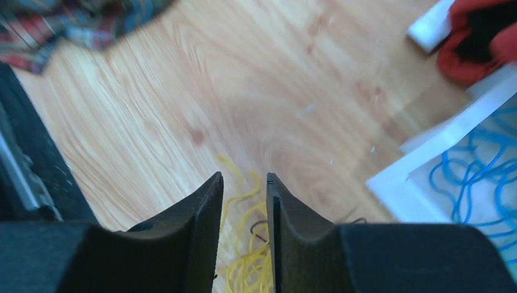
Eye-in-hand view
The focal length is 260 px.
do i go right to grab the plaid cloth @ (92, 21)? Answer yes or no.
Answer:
no
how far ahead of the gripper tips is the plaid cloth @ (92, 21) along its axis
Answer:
18.3 cm
